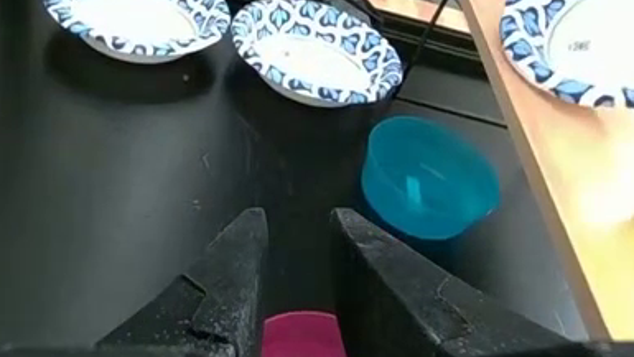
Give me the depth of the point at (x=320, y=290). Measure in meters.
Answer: about 0.389 meters
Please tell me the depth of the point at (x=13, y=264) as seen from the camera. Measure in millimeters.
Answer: about 326 millimeters
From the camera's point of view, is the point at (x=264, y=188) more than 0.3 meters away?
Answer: yes
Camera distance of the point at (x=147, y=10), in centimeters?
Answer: about 55.7 centimeters
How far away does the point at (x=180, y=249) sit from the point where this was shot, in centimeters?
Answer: about 37.4 centimeters
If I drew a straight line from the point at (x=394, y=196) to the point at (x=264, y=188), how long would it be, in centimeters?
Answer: about 10.5 centimeters
